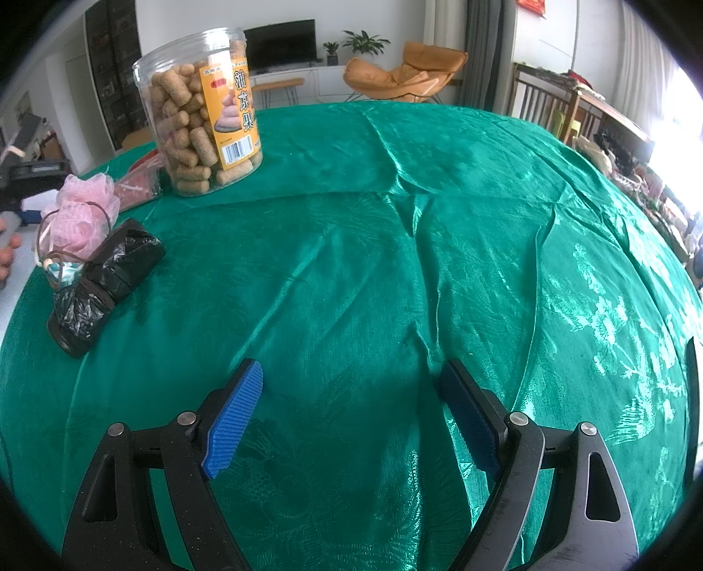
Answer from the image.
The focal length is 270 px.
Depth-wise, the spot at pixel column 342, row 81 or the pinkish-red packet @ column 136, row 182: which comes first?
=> The pinkish-red packet @ column 136, row 182
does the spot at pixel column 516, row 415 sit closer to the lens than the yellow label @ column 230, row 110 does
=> Yes
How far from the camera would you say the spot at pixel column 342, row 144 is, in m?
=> 0.253 m
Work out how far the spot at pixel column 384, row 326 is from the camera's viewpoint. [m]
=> 0.122 m
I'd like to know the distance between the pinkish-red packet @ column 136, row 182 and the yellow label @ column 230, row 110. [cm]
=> 12.9 cm
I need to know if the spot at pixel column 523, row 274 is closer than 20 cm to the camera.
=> Yes
